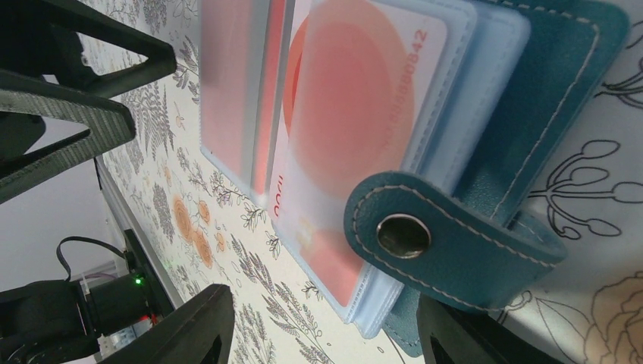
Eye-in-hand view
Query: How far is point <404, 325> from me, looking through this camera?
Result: 4.3 in
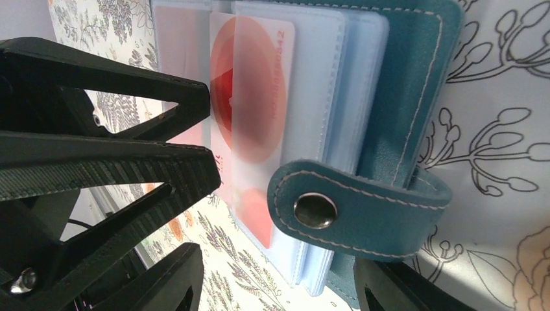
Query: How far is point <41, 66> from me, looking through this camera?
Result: 4.3 in
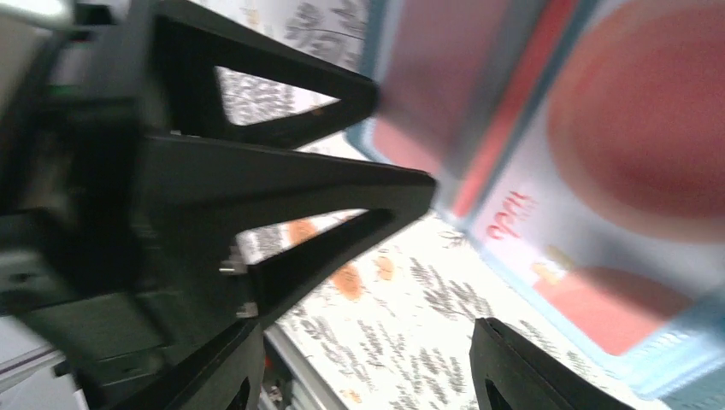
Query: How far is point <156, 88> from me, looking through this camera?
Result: 3.9 in
